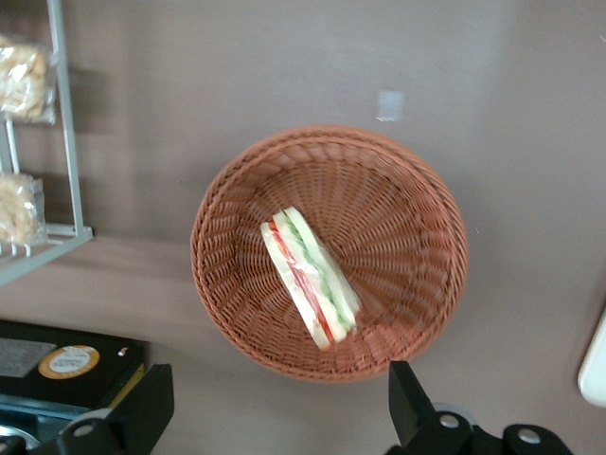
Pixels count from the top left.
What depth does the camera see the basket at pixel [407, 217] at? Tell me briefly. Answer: 417 millimeters or so.
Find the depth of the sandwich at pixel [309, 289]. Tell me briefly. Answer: I'd estimate 358 millimeters.
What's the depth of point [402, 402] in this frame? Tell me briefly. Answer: Its depth is about 125 millimeters.
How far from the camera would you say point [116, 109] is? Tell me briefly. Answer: The depth is 417 millimeters.
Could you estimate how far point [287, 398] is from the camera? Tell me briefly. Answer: It's about 519 millimeters away.
